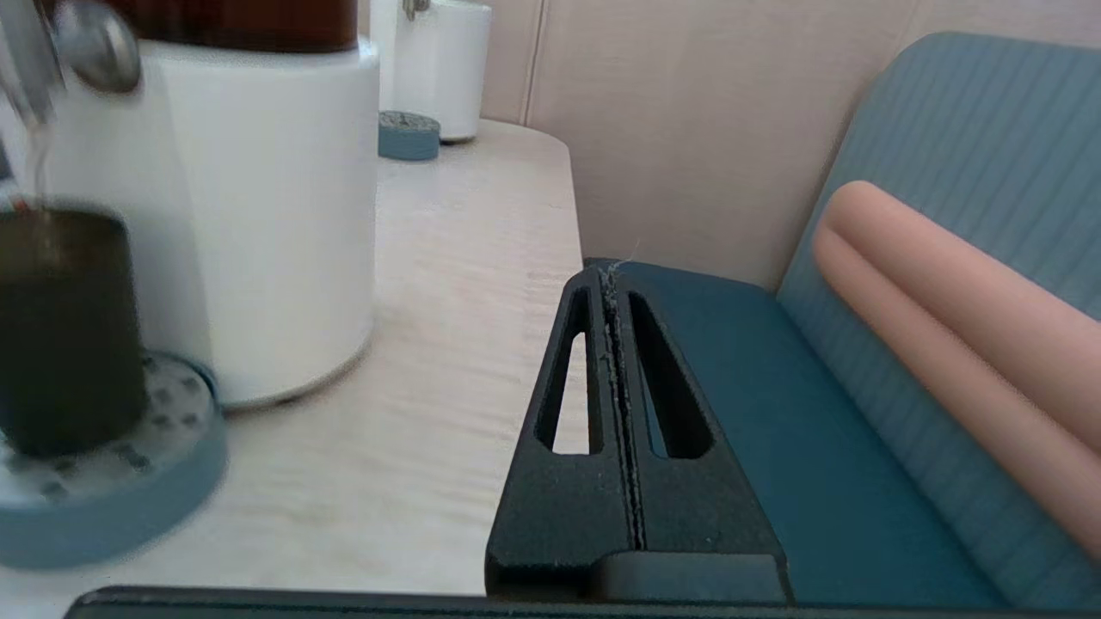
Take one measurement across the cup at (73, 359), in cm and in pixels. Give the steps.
Actual size ~ 12.4 cm
Opposite edges: (73, 210), (73, 453)
Size in the image = 453 - 210 = 243 px
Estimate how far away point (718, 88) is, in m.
1.283
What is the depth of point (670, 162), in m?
1.362
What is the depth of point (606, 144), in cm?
134.2
